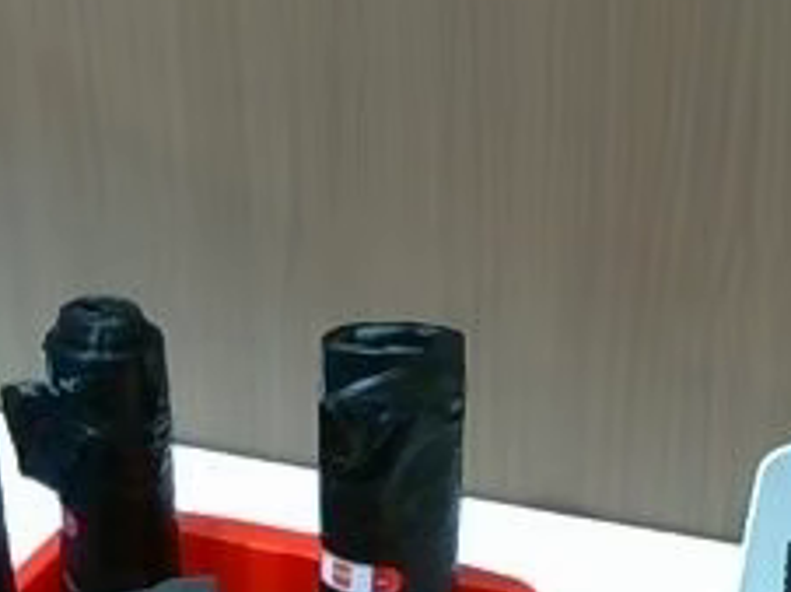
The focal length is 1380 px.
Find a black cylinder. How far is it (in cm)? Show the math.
Pixel: (390, 411)
Endpoints: (323, 574), (453, 574)
Span in the image = 453 - 323 = 130 px
Real span ≈ 4.1 cm
Depth = focal length * real span / span in the image = 1380 * 4.1 / 130 = 43.5 cm
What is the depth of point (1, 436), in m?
0.703
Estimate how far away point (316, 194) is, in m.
0.629
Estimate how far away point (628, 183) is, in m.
0.581
